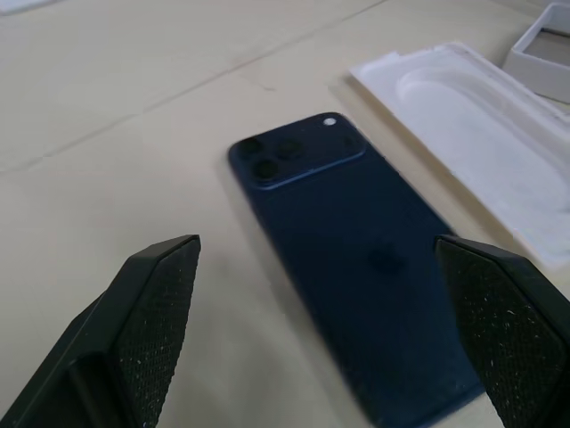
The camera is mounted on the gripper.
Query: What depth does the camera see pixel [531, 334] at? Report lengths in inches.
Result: About 2.4 inches from the camera.
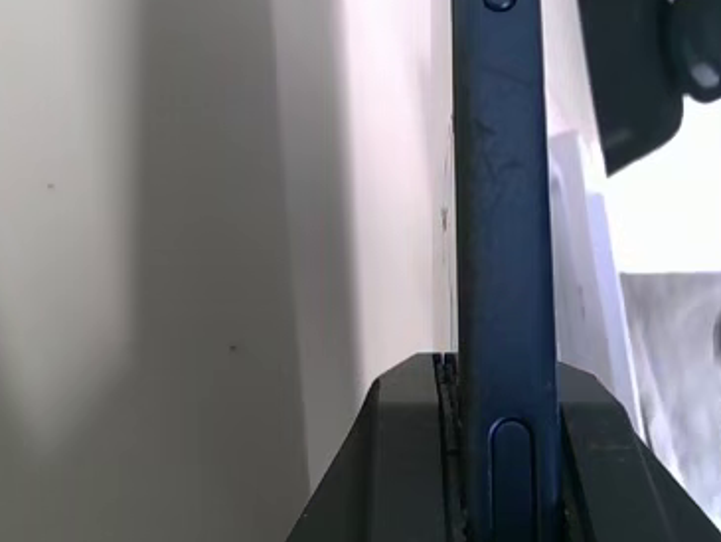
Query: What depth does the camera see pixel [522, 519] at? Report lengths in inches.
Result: About 2.5 inches from the camera.
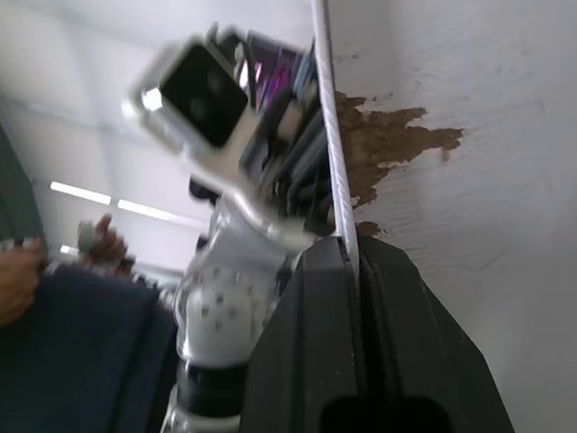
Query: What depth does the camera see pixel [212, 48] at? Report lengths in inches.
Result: About 8.6 inches from the camera.
